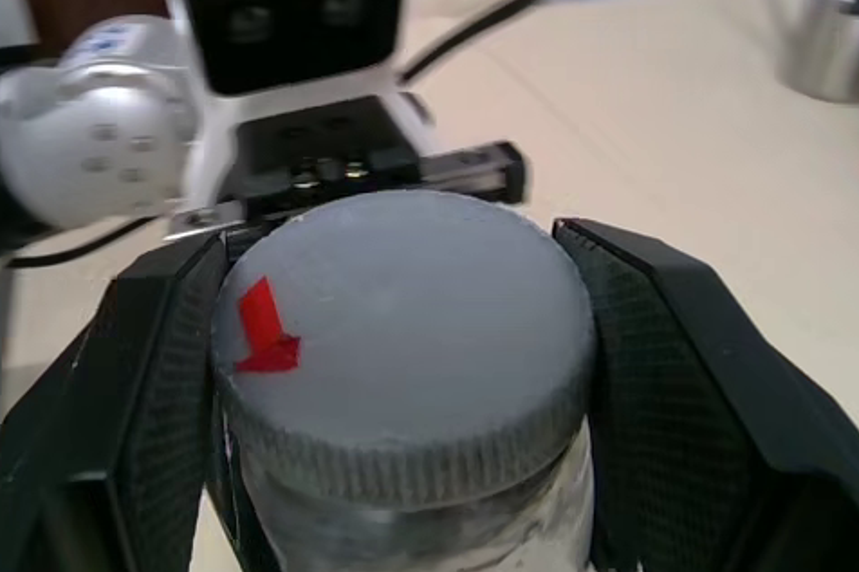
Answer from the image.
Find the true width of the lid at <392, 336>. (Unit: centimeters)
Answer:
4.4 cm
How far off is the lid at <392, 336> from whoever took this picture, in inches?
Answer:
3.3 in
